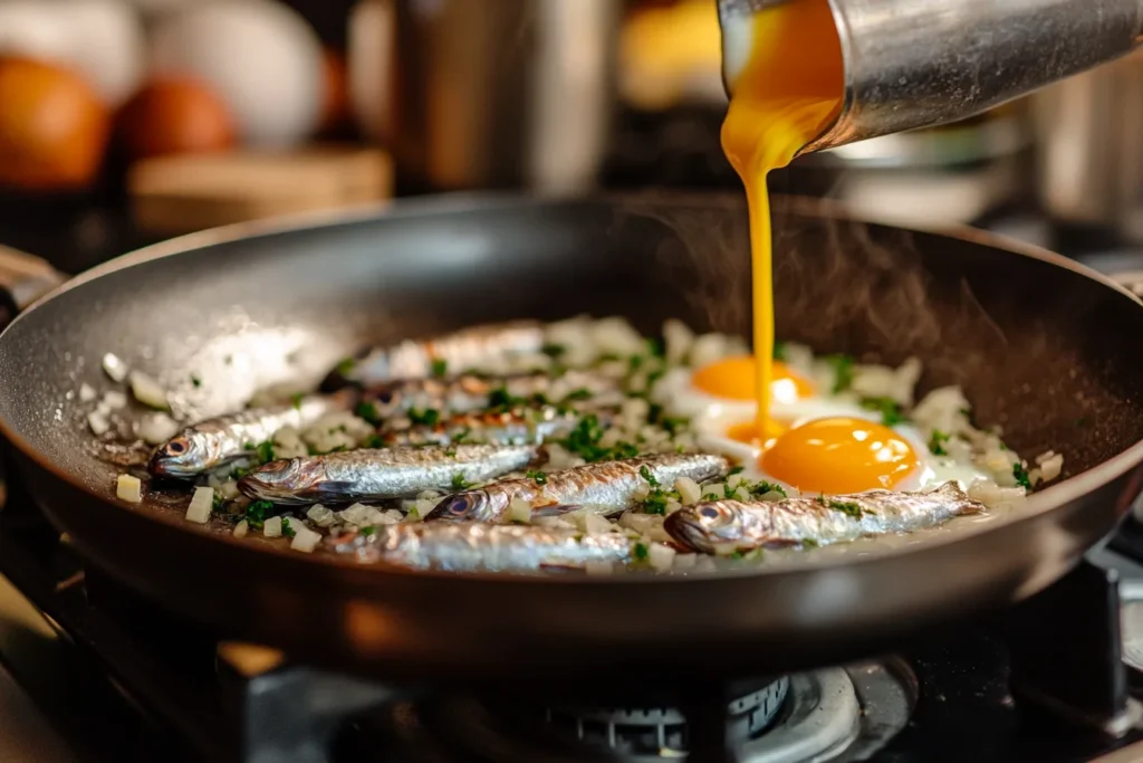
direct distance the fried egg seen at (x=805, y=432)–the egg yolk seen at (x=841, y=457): 0.5 in
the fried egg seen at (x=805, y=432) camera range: 17.9 in
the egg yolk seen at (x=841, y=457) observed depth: 17.5 in
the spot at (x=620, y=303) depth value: 22.3 in
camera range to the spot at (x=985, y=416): 19.1 in
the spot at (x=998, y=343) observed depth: 19.4 in
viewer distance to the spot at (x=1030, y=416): 18.5 in
